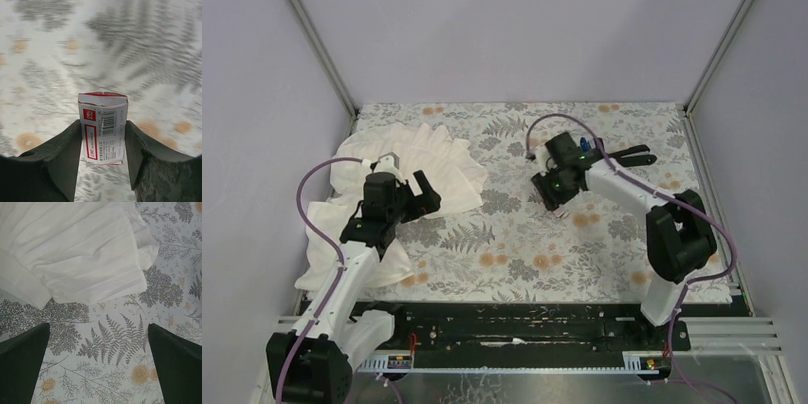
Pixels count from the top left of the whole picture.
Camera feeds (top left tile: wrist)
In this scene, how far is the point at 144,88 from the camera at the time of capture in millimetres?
207

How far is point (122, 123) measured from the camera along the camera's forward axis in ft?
0.443

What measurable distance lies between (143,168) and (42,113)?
18.6 centimetres

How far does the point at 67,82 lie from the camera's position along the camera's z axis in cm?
21.0

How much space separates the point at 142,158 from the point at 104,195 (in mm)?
259

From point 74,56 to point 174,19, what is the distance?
4.62 inches

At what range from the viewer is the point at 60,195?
0.076 meters

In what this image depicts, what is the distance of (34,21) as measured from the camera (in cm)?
18.4

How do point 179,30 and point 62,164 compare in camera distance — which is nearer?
point 62,164

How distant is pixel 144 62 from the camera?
194 mm

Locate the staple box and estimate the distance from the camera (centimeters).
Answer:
(103, 123), 13.2 centimeters

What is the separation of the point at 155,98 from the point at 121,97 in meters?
0.102

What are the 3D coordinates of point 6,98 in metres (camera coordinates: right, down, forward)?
(-0.129, -0.003, 0.224)

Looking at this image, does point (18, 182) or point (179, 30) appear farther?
point (179, 30)

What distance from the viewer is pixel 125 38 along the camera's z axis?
7.30 inches

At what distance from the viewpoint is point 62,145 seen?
86mm

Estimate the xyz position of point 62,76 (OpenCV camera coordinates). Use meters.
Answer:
(-0.048, -0.031, 0.207)

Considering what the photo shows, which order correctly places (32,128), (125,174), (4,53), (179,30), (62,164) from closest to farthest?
(62,164), (179,30), (4,53), (32,128), (125,174)
